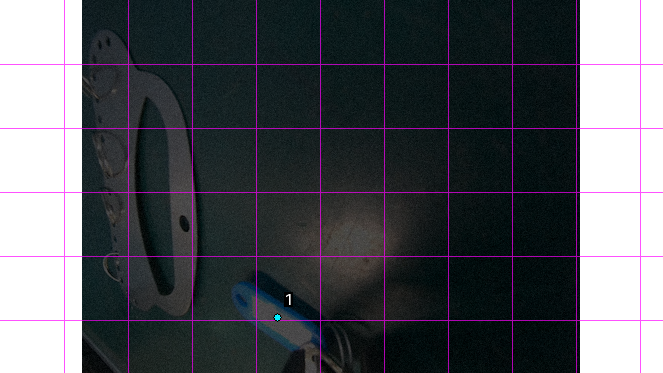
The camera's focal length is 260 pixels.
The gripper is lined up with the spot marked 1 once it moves 20 millimeters left and 2 millimeters up.
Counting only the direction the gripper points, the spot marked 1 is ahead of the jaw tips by 16 millimeters.
